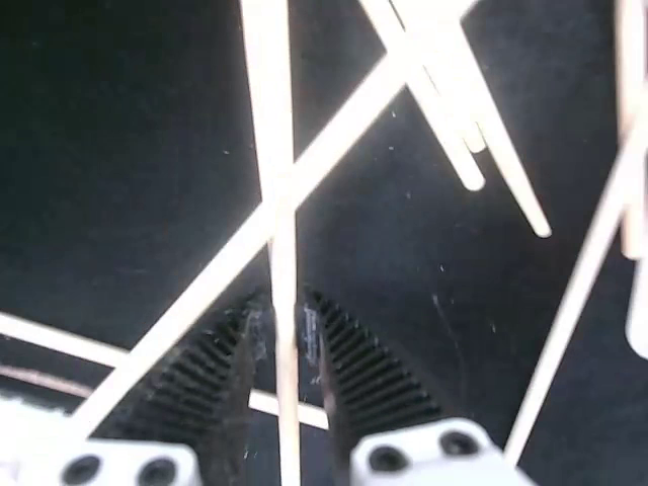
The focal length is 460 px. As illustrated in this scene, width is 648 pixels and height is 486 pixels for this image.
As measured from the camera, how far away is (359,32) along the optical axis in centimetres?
12.1

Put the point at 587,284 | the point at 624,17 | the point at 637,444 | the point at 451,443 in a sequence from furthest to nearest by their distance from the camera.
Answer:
the point at 637,444
the point at 587,284
the point at 624,17
the point at 451,443

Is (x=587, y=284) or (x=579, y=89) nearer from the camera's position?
(x=579, y=89)

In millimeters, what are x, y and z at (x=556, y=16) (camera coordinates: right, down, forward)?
(62, -57, 120)

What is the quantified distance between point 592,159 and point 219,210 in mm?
113

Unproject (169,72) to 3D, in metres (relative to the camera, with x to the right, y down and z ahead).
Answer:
(-0.040, -0.044, 0.124)

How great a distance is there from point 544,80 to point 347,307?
0.299 feet

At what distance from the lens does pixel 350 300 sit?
0.158 metres

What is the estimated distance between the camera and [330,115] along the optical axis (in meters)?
0.130

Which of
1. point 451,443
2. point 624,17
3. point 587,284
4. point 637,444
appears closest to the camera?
point 451,443

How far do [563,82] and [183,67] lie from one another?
10.4cm

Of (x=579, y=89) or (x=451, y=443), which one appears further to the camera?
(x=579, y=89)

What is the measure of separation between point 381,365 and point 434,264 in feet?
0.205

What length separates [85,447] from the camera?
0.245 feet

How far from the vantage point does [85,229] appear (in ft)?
0.472

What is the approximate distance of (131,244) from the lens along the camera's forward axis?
146mm

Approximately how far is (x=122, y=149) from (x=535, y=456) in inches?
7.85

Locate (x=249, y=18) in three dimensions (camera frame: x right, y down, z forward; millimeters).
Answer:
(-18, -56, 119)

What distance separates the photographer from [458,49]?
0.404ft

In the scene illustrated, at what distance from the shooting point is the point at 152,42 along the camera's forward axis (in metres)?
0.121

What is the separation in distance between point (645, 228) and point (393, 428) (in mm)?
118

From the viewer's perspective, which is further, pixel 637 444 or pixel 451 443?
pixel 637 444

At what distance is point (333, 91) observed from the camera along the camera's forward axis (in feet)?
0.417
